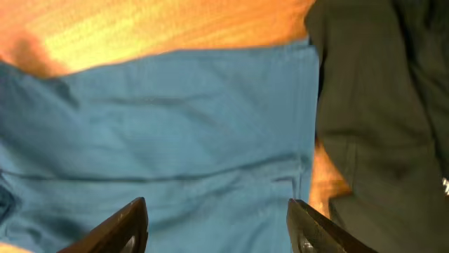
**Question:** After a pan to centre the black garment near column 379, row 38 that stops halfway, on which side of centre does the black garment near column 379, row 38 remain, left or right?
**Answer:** Right

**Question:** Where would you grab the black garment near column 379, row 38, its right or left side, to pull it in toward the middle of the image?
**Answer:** Left

